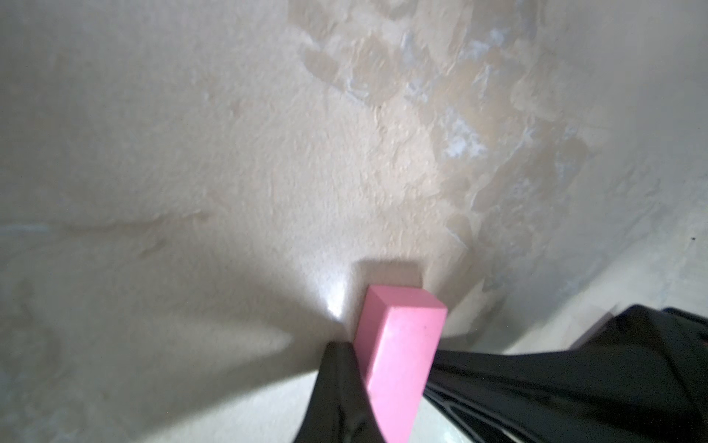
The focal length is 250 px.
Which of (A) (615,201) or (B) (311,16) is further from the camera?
(A) (615,201)

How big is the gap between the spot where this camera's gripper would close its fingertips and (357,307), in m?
0.020

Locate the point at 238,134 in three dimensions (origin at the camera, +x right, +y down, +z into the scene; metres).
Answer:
(-0.027, -0.020, 0.064)

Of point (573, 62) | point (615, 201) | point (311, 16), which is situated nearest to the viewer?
point (311, 16)

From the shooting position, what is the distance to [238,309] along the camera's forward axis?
7.3cm

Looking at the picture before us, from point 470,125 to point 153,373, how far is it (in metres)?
0.130

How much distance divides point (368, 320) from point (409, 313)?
1.5 cm

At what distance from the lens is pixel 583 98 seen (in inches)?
4.73

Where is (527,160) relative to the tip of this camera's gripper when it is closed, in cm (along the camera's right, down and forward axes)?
(8.5, -7.4, 1.9)

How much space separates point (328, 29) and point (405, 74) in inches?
1.10

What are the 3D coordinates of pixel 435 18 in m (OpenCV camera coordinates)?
(0.030, -0.061, 0.081)

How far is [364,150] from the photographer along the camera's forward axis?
0.262ft

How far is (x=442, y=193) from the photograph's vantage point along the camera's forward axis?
9.8 centimetres

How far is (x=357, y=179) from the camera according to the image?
81mm

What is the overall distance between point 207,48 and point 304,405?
106mm

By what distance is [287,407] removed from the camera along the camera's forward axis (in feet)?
0.281

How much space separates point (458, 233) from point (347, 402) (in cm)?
7.3

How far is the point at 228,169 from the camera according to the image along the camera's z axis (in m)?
0.065

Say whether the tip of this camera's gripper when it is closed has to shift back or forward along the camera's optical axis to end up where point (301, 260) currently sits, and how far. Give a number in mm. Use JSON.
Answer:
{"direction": "back", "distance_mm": 18}

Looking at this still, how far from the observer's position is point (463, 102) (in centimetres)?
9.4

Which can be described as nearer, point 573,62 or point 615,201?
point 573,62

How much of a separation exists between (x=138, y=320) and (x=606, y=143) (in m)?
0.218

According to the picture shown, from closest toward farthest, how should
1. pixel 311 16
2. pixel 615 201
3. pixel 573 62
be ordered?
pixel 311 16, pixel 573 62, pixel 615 201

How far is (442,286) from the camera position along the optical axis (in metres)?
0.108

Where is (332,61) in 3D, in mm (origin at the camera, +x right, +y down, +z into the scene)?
(-3, -41, 71)

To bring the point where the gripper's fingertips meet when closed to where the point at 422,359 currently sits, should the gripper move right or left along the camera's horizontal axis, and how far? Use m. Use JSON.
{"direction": "right", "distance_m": 0.030}
